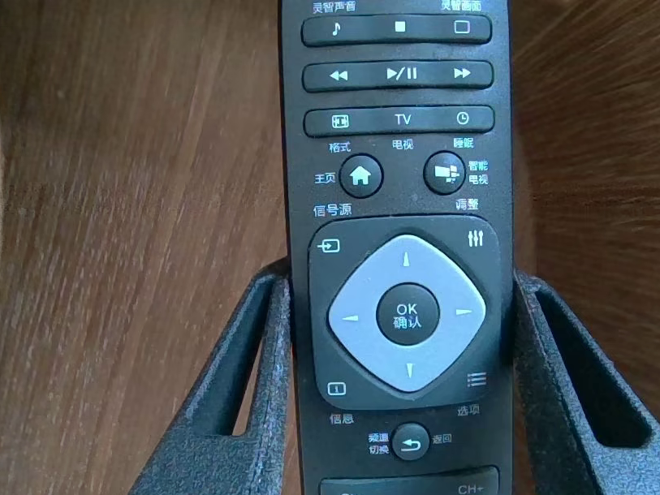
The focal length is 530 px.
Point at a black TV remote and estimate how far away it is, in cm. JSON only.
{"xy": [399, 162], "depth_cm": 11.5}
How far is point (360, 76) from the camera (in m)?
0.11
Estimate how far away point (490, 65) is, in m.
0.11
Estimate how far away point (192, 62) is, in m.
0.20
